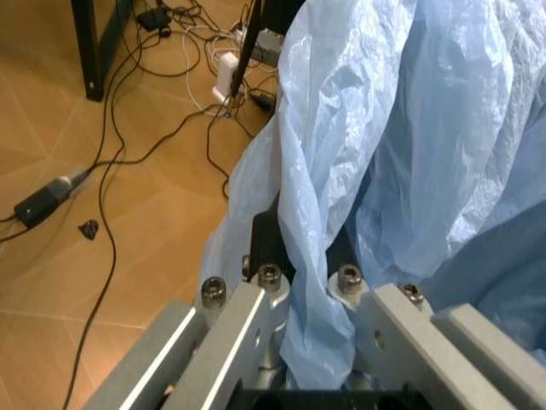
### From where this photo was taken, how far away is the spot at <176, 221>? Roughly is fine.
38 in

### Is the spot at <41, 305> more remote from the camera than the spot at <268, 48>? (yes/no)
no

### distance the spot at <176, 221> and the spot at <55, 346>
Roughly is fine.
16 in

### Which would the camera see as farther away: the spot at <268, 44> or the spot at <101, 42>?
the spot at <268, 44>

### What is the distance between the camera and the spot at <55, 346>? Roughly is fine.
28 in

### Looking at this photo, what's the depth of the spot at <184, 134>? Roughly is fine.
46 in

